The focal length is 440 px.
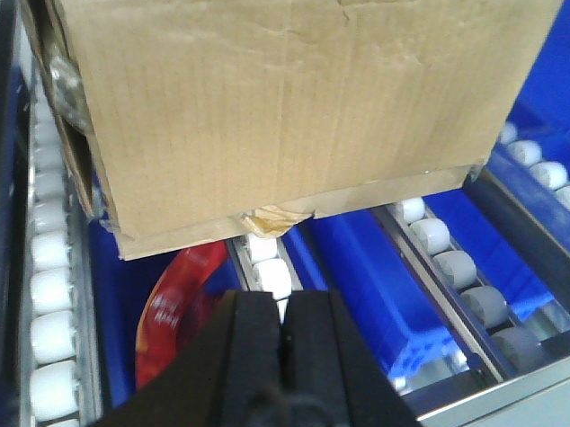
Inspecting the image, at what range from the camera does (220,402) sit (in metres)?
0.073

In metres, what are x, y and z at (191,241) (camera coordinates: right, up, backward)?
(-0.067, -0.020, -0.321)

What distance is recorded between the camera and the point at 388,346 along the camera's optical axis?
2.507 ft

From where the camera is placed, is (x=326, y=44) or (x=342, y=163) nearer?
(x=326, y=44)

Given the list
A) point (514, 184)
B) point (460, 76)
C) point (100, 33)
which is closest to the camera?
point (100, 33)

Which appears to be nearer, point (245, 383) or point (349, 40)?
point (245, 383)

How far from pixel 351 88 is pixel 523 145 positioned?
34.1 centimetres

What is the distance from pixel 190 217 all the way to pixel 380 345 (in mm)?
584

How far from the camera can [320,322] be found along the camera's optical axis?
9.8 cm

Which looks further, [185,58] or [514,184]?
[514,184]

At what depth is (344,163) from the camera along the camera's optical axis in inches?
12.66

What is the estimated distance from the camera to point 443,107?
12.33 inches

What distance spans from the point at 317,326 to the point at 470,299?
284 mm

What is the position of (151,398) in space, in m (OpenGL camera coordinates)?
(-0.021, -0.029, -0.071)

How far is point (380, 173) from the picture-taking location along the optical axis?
34.2cm

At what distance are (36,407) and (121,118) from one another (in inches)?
7.04

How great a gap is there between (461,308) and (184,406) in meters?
0.320

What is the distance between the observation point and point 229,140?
269 mm

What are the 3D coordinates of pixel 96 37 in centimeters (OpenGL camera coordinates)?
(-8.9, 8.3, -20.5)

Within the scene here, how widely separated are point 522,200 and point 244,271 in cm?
26.2

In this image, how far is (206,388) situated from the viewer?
75 millimetres

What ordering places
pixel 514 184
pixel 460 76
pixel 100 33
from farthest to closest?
pixel 514 184, pixel 460 76, pixel 100 33

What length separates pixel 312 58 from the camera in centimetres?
24.9
